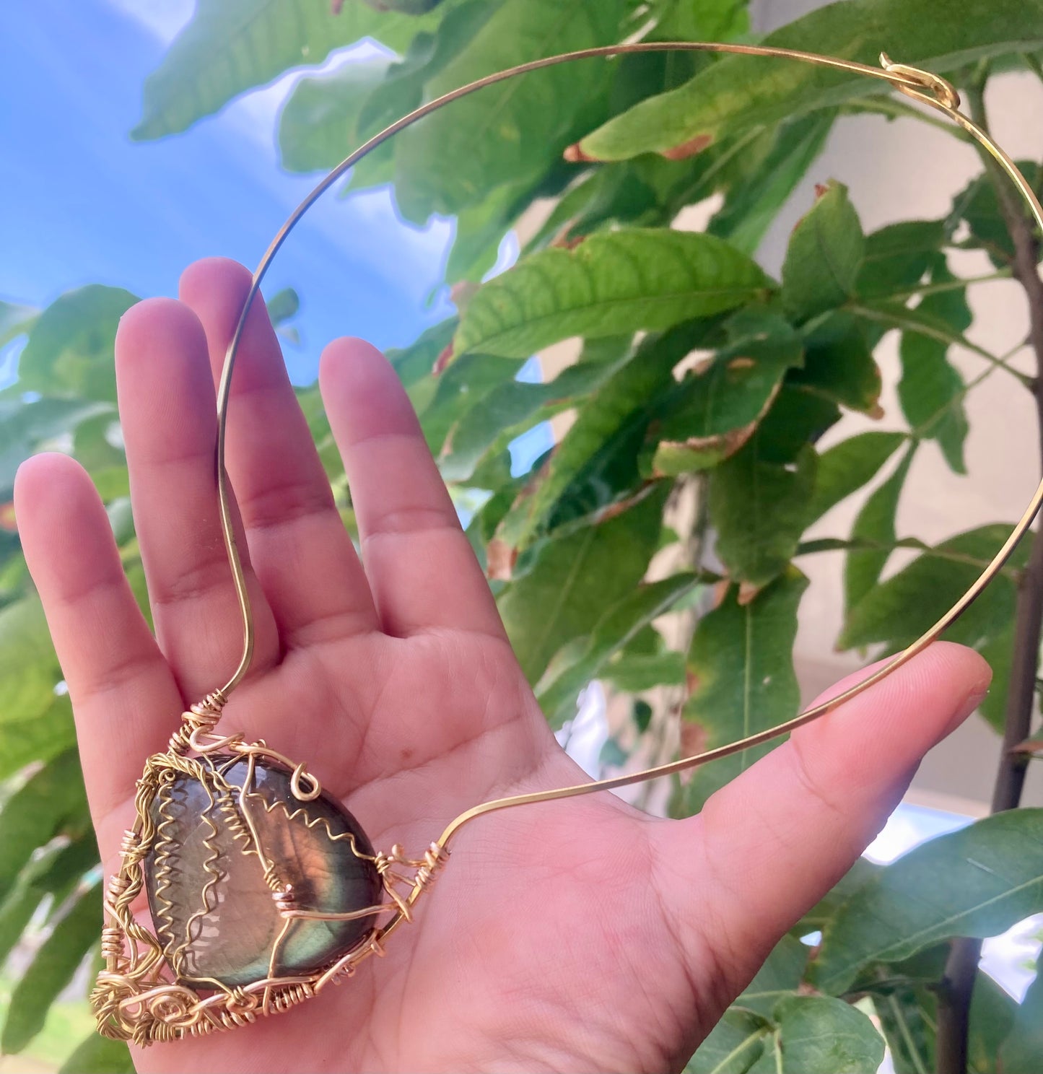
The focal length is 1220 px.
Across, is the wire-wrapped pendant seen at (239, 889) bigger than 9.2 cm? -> No.
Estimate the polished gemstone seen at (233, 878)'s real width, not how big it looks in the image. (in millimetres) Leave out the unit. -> 38
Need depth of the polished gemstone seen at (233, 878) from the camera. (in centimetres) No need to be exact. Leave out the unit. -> 20
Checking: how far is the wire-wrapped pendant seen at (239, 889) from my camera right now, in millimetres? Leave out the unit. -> 200
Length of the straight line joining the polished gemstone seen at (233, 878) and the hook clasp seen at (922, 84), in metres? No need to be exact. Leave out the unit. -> 0.18
